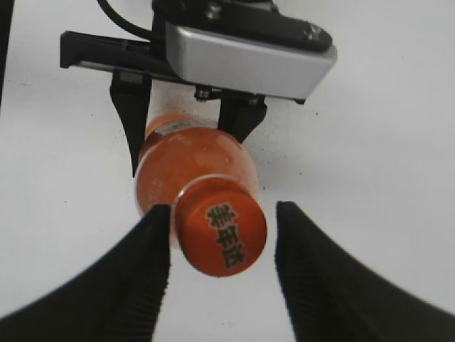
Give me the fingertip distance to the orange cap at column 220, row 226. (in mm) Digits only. 9
